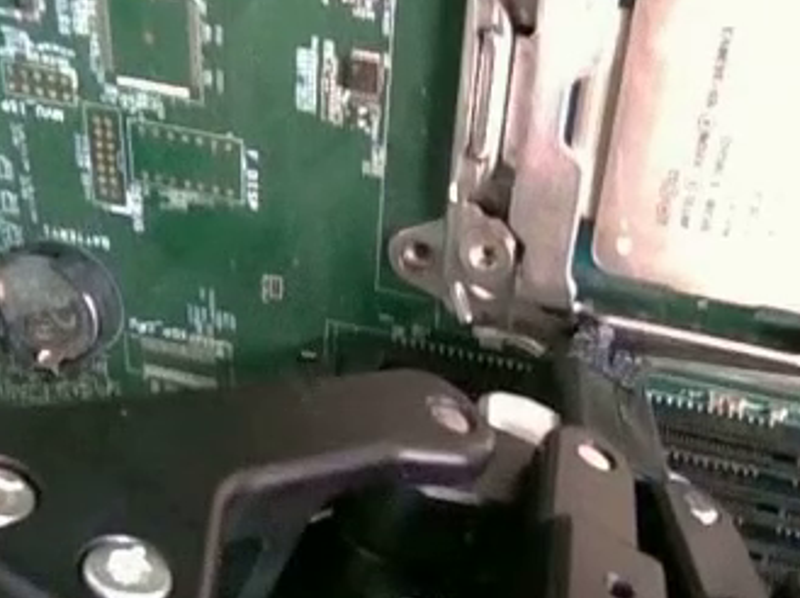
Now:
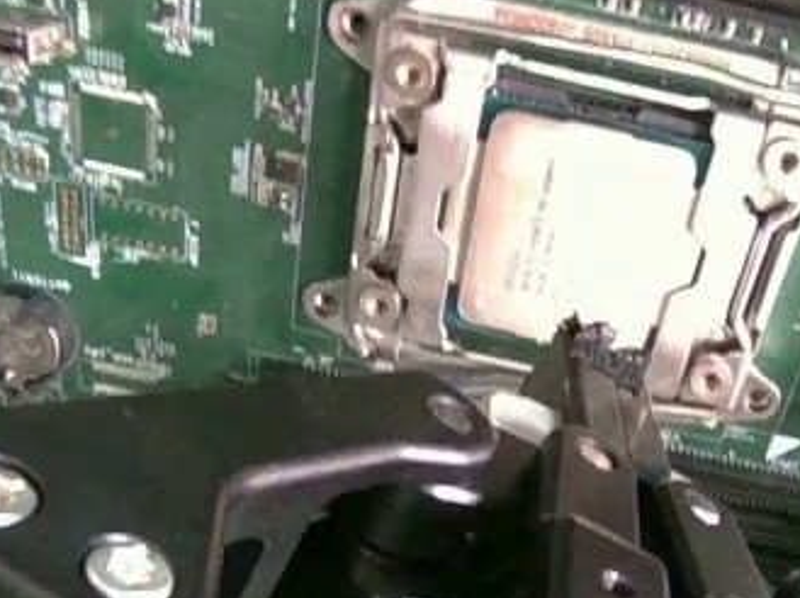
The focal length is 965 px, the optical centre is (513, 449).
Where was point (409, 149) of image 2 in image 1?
[525, 29]
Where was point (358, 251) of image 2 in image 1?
[458, 180]
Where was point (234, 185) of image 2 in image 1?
[300, 100]
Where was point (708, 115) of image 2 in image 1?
out of view
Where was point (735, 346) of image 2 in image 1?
out of view
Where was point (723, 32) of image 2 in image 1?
out of view
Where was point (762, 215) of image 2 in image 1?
out of view
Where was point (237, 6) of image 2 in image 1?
out of view
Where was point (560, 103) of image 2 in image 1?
out of view
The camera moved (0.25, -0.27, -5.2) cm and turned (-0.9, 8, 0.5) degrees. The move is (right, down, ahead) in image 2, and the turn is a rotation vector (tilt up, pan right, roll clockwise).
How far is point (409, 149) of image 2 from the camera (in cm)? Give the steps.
Match in image 1: (525, 29)
Lens distortion: small
With the camera's turn undone = (525, 29) rotated by (0.9, -8, -0.5) degrees = (385, 8)
Disparity in y = 8 - 149 = -141 px
Pixels from centre = 8 - 449 = -441 px
Depth = (focal length * move down - pixels from centre * move ahead) / disparity = (965 * (-0.27) - (-441) * (-5.2)) / (-141) = (-260.55 - 2293.2) / (-141) = -2553.75 / (-141) = 18.1 cm
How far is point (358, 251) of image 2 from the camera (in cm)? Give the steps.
Match in image 1: (458, 180)
Lens distortion: small
With the camera's turn undone = (458, 180) rotated by (0.9, -8, -0.5) degrees = (318, 160)
Disparity in y = 160 - 251 = -91 px
Pixels from centre = 160 - 449 = -289 px
Depth = (focal length * move down - pixels from centre * move ahead) / disparity = (965 * (-0.27) - (-289) * (-5.2)) / (-91) = (-260.55 - 1502.8) / (-91) = -1763.35 / (-91) = 19.4 cm
